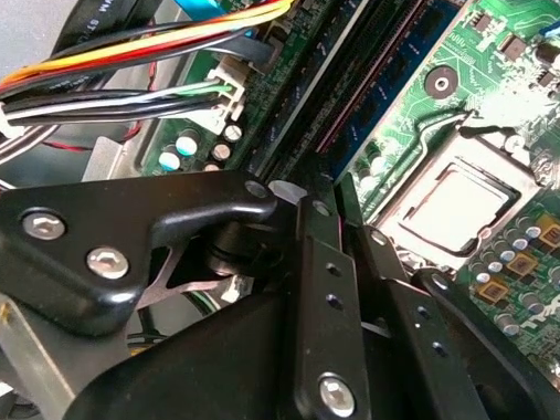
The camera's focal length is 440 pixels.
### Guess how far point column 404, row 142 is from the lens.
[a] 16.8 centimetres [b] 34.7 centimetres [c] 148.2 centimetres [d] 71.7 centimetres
a

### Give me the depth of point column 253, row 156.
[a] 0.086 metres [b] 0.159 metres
b

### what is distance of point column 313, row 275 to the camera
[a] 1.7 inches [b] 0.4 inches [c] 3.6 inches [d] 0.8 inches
c

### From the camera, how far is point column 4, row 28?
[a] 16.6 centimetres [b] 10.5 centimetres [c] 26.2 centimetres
a

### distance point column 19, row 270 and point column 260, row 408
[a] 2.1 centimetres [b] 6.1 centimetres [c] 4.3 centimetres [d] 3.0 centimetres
c

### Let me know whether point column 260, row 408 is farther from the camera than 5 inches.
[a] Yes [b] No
b

